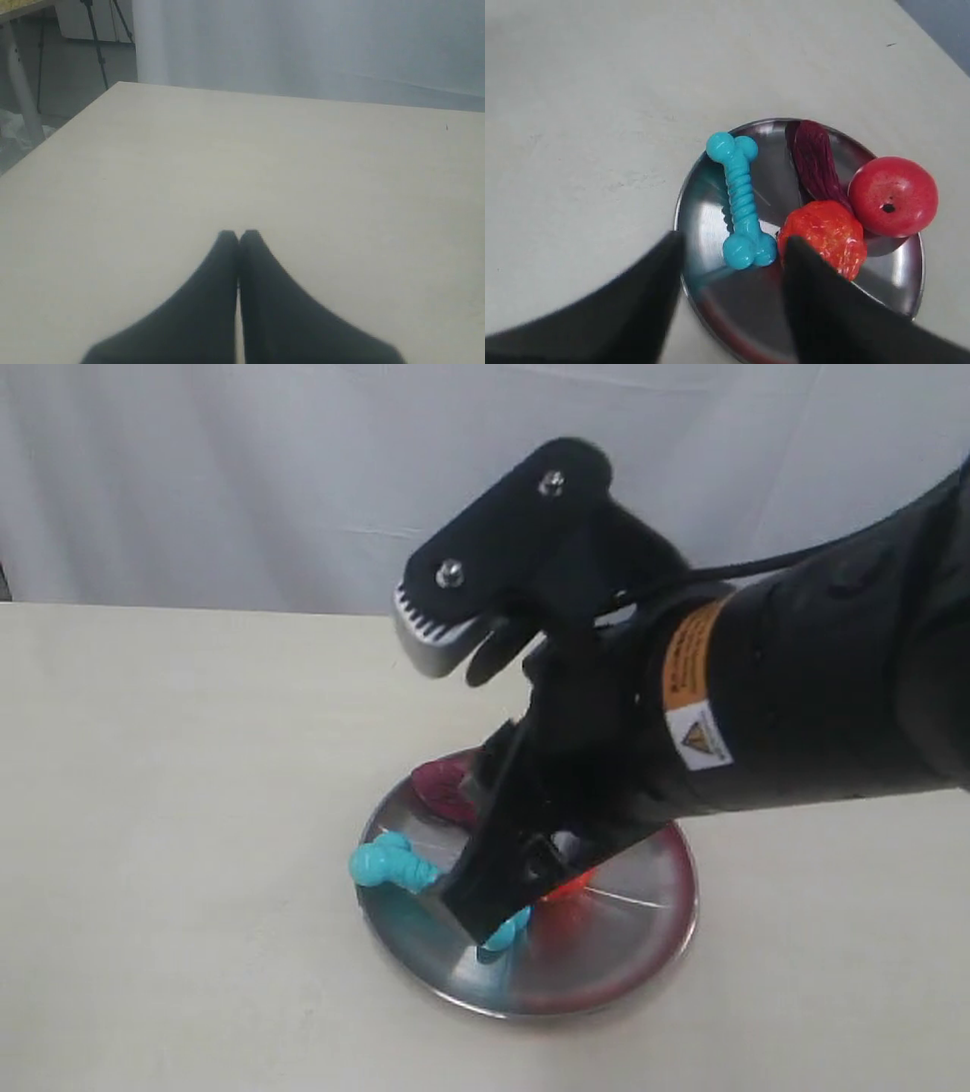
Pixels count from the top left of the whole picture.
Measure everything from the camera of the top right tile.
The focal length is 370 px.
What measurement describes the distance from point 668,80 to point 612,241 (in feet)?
0.630

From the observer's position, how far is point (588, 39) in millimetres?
431

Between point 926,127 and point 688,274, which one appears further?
point 926,127

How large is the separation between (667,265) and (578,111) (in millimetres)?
338

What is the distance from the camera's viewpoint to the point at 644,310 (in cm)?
7.2

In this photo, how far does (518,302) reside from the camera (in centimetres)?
31.3

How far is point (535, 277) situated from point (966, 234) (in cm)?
46.7

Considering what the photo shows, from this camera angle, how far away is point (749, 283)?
36.5cm

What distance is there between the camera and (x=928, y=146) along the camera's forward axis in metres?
0.492

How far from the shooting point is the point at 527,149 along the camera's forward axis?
364 millimetres

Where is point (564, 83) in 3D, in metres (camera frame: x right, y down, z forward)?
(-0.172, -0.088, 0.401)

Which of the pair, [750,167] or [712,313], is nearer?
[712,313]

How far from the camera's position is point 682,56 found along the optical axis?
0.451 m

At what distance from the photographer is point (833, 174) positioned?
15.58 inches

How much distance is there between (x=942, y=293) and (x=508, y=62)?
52.8 cm

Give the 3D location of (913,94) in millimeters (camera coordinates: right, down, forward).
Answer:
(261, -100, 526)

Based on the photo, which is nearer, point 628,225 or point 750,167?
point 628,225
